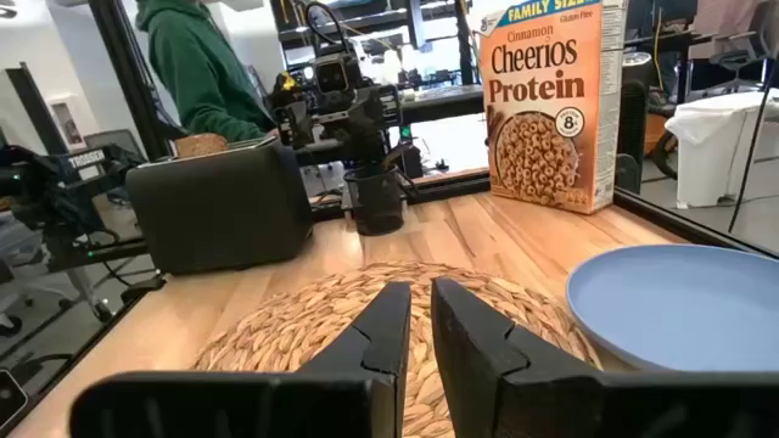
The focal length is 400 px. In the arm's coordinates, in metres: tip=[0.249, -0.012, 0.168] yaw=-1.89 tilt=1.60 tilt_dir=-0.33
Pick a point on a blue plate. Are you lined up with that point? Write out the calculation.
Blue plate: pixel (674, 303)
Going straight down, the gripper lands: below the picture
Offset right in the picture: about 0.236 m
Offset up in the picture: about 0.223 m
Picture right, in the arm's axes = (cos(yaw), sin(yaw)) = (cos(-1.89), sin(-1.89)) = (-0.314, -0.949)
Picture up, in the arm's axes = (-sin(yaw), cos(yaw)) = (0.949, -0.314)
Move = offset right * picture right + offset up * picture up = 0.236 * (-0.314, -0.949) + 0.223 * (0.949, -0.314) = (0.138, -0.294) m
Goal = tip + move = (0.249, -0.012) + (0.138, -0.294) = (0.387, -0.306) m
Distance to move = sqrt(0.138^2 + (-0.294)^2) = 0.325 m
Lined up (within 0.02 m)? 0.325 >= 0.02, so no
